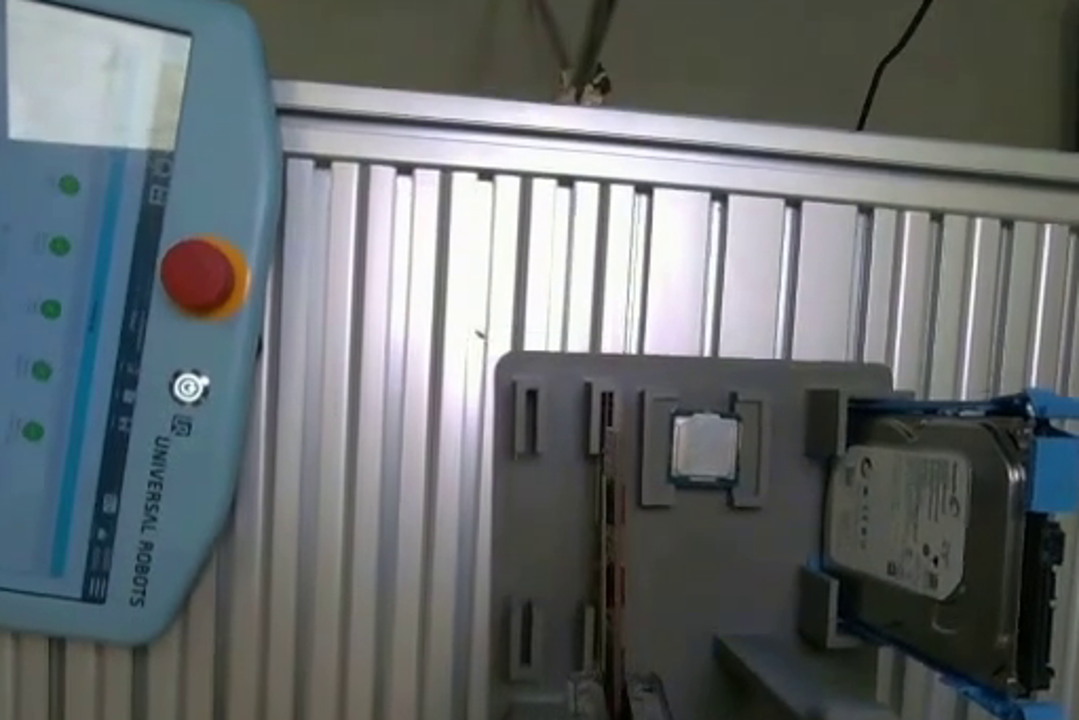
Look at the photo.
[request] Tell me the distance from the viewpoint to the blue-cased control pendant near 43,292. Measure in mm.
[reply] Roughly 370 millimeters.
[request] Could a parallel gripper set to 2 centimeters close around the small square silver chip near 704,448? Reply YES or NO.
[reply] NO.
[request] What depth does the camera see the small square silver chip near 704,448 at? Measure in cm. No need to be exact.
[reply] Roughly 41 centimeters.
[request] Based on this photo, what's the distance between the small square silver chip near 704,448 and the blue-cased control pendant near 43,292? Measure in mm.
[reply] Roughly 314 millimeters.
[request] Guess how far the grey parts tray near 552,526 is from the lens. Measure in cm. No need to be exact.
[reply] Roughly 42 centimeters.
